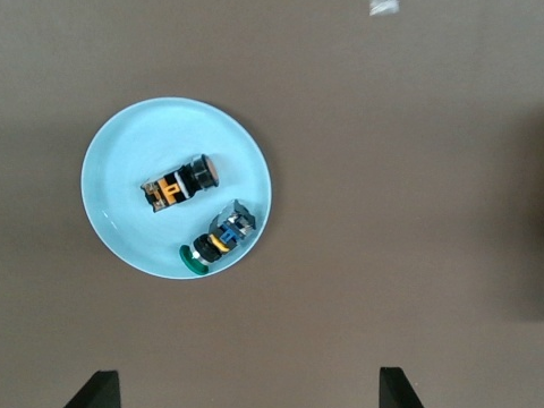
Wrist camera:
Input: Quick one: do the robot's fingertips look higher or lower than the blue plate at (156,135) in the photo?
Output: Lower.
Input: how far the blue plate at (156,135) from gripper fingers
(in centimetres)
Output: Around 31.7 centimetres.
